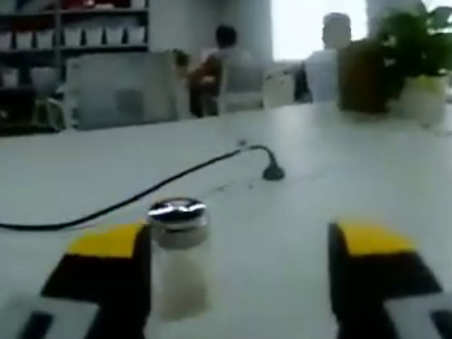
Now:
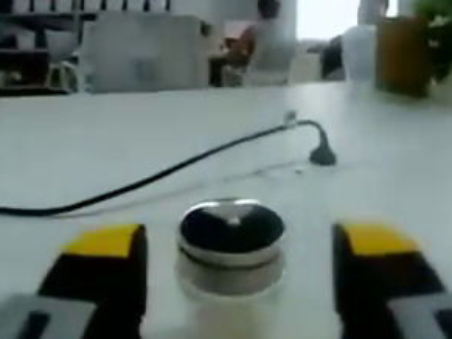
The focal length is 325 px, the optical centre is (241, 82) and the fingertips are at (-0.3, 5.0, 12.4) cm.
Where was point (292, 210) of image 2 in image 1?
[262, 217]
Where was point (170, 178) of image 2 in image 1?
[152, 194]
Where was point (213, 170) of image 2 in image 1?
[188, 186]
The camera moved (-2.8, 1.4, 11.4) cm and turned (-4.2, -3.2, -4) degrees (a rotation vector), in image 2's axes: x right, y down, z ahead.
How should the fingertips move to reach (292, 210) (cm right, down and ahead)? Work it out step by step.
In image 1: (262, 217)
Lens distortion: too large to triangulate
Estimated depth ≈ 28.8 cm
Right of the camera ≈ 4.9 cm
Down from the camera ≈ 12.1 cm
From the fingertips = (right, down, depth) − fingertips = (4.9, 12.1, 28.8) − (-0.3, 5.0, 12.4) = (5.2, 7.1, 16.4) cm
If I closed now, would that point be between the fingertips? no
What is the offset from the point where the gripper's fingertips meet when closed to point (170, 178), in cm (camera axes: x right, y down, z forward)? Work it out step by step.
In image 1: (152, 194)
Lens distortion: too large to triangulate
Estimated depth ≈ 35.2 cm
Right of the camera ≈ -8.1 cm
Down from the camera ≈ 10.8 cm
From the fingertips = (right, down, depth) − fingertips = (-8.1, 10.8, 35.2) − (-0.3, 5.0, 12.4) = (-7.8, 5.8, 22.8) cm
If I closed now, would that point be between the fingertips? no
